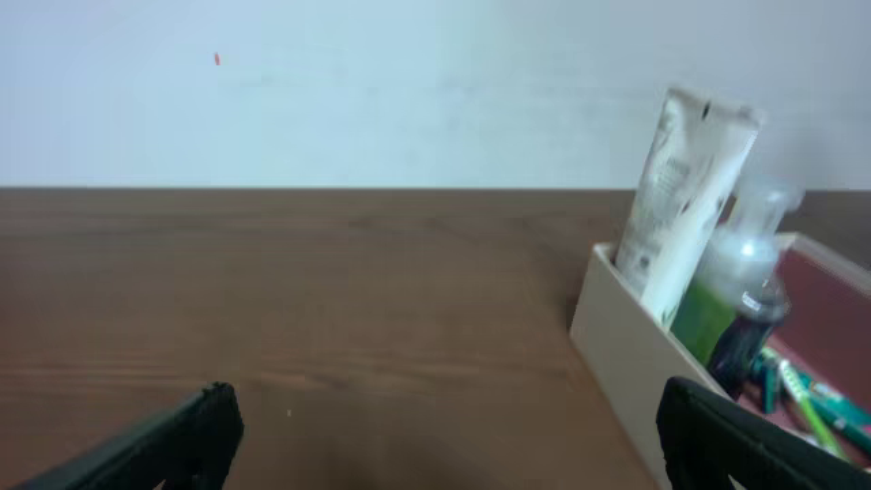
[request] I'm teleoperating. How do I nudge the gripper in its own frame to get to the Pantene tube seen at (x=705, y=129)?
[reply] 0.154 m right, 0.021 m up, 0.186 m forward.
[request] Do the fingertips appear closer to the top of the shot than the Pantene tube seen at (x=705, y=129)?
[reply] No.
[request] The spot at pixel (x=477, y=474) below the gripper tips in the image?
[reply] Yes.
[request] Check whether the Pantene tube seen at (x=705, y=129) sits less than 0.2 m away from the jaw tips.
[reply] No.
